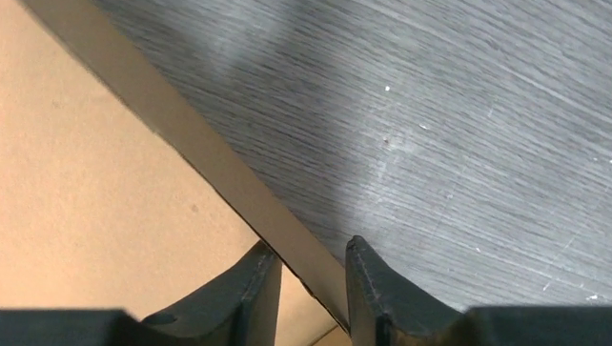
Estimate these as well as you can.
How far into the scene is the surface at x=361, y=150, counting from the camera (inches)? 6.6
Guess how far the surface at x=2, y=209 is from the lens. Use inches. 6.9
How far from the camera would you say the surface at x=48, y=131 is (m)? 0.164
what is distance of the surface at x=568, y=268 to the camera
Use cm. 18.8
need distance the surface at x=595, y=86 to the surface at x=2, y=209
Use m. 0.247
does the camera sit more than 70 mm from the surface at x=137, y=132 yes
